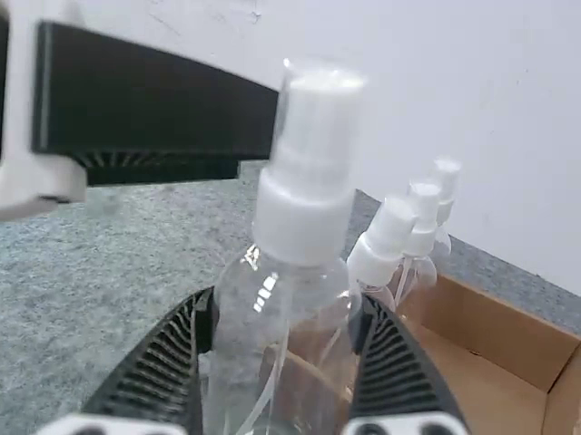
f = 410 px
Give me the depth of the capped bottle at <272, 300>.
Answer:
~10.9 cm.
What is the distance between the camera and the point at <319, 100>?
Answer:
~8.3 cm.
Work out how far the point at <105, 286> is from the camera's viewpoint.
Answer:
~30.5 cm.
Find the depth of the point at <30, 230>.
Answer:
~34.3 cm.
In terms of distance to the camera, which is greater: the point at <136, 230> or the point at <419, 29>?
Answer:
The point at <419, 29>.
